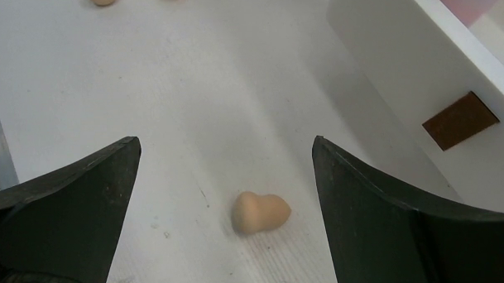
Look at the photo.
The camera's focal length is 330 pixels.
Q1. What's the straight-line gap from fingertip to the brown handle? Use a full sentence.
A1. Measured from the fingertips, the brown handle is 13 cm away.

